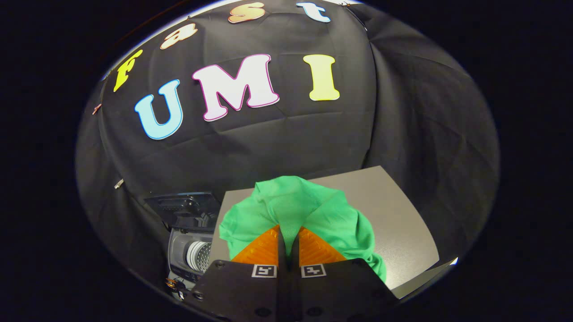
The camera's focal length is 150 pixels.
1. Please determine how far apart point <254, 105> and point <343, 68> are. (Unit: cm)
48.3 centimeters
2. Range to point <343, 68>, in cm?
51.2 centimeters
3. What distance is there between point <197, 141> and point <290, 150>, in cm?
47.9 centimeters
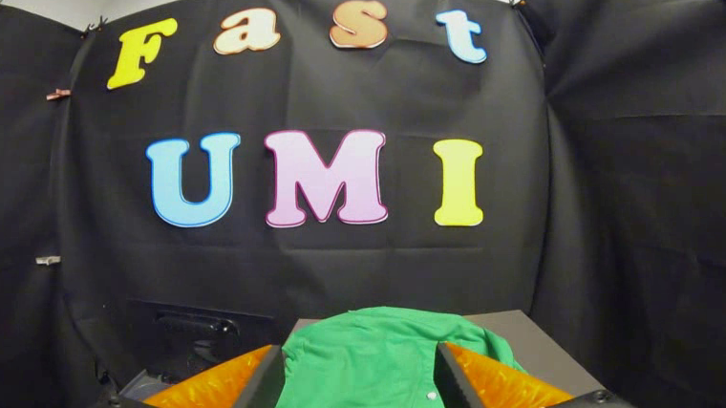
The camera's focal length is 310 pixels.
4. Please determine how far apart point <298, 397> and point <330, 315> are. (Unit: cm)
68.6 centimeters
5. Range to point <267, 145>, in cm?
87.9 centimeters
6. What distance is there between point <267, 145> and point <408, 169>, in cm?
42.1 centimeters
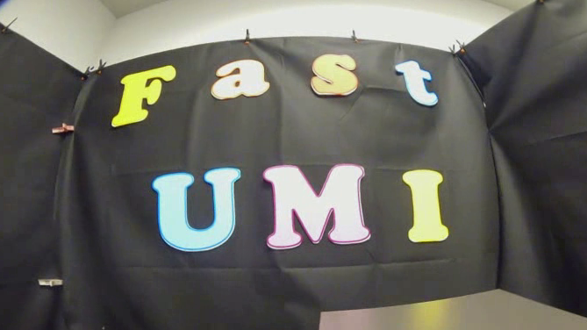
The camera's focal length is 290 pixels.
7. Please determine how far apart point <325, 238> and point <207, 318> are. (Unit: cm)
51.5 centimeters
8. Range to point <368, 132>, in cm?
105.5 centimeters
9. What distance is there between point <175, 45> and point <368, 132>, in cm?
106.3 centimeters
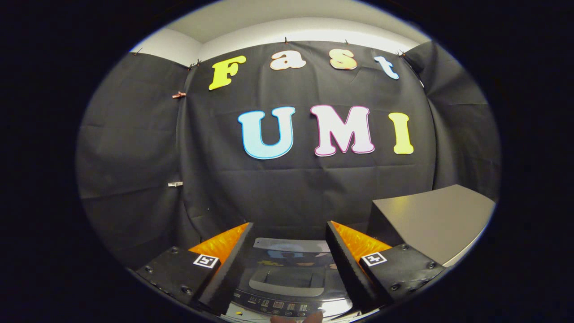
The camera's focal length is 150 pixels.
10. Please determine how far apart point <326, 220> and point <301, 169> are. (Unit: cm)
36.3 centimeters
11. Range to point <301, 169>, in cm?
78.2 centimeters
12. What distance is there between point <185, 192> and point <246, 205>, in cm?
46.2 centimeters
